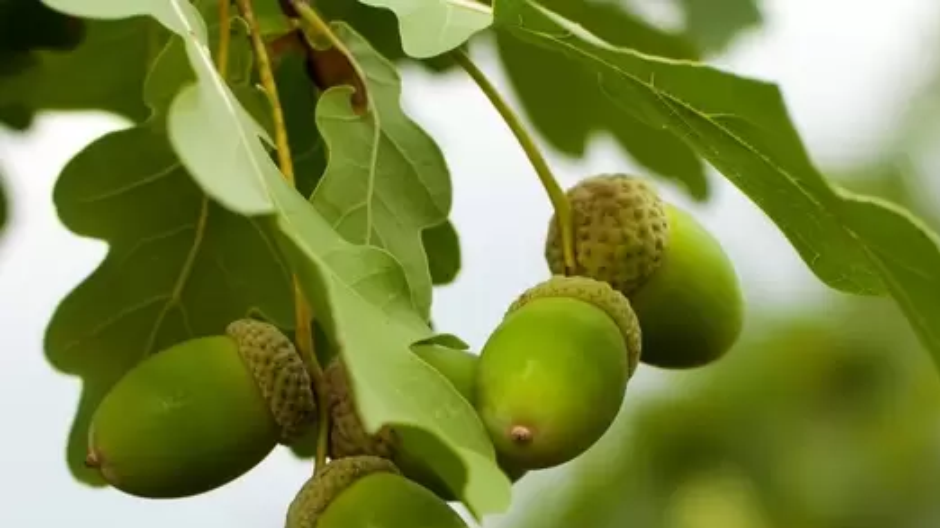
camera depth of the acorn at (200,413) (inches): 12
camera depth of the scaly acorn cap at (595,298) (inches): 12
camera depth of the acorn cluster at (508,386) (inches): 11
